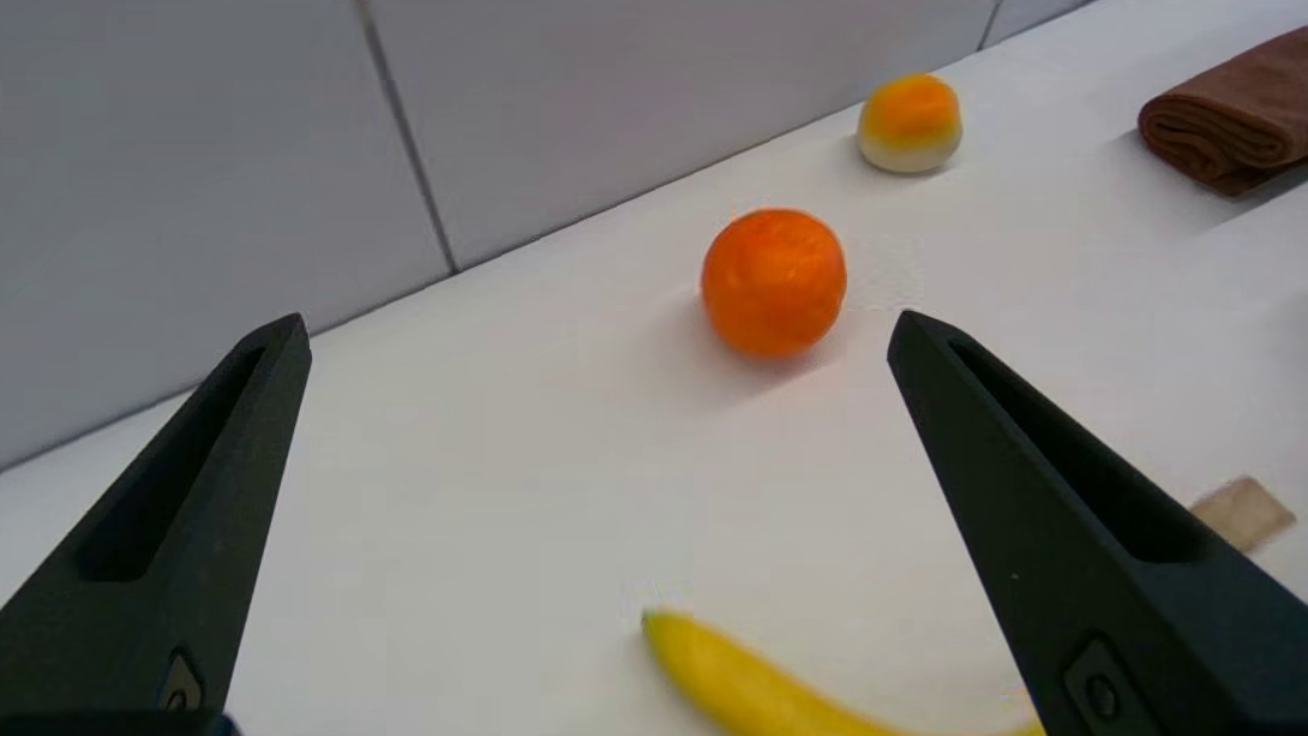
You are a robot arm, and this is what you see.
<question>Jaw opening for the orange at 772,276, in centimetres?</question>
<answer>7.3 cm</answer>
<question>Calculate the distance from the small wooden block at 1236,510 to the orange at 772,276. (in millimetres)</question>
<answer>227 mm</answer>
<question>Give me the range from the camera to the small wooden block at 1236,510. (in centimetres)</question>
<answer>34.1 cm</answer>
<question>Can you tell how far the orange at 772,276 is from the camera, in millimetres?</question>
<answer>386 mm</answer>
